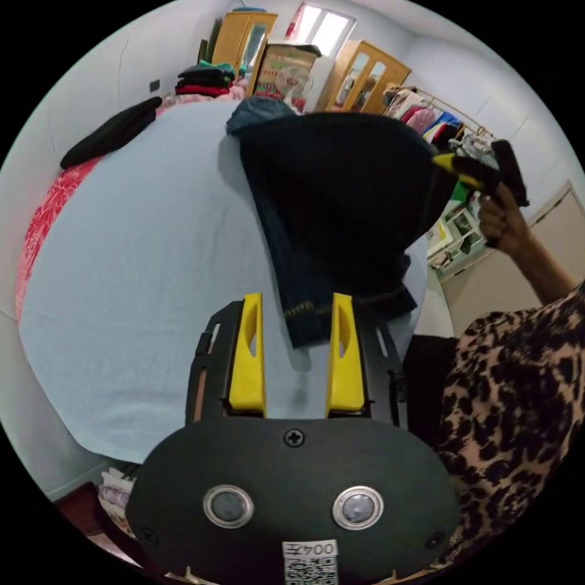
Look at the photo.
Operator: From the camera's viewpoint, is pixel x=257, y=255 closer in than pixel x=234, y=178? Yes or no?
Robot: yes
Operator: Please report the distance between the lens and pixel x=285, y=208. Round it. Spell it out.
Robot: thirty-five centimetres
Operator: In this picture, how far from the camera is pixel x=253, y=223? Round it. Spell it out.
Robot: thirty-four centimetres
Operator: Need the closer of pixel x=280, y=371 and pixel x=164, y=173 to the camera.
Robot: pixel x=280, y=371
